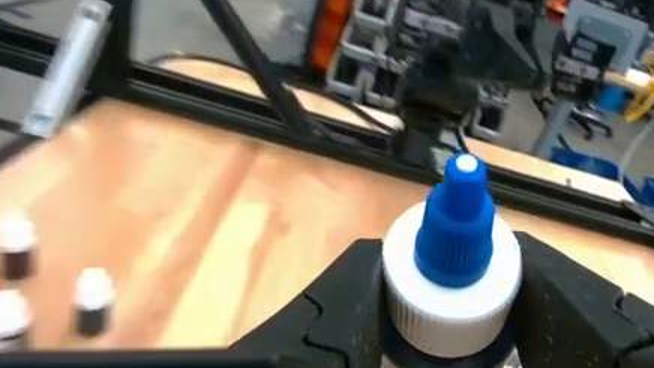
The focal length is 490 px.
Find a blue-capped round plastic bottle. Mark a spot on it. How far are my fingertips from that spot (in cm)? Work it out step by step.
Where the fingertips would meet: at (445, 250), depth ~ 10.9 cm
Blue-capped round plastic bottle: at (450, 247), depth ~ 8.1 cm
Ahead = object depth - fingertip depth = 8.1 - 10.9 = -2.8 cm
Right of the fingertips ~ -0.2 cm
Down from the fingertips ~ -0.5 cm
Straight-line distance = sqrt(ahead**2 + right**2 + down**2) = sqrt((-2.8)**2 + (-0.2)**2 + (-0.5)**2) = 2.9 cm
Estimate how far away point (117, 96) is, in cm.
54.7
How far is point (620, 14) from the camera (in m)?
1.984
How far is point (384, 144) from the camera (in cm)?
62.2
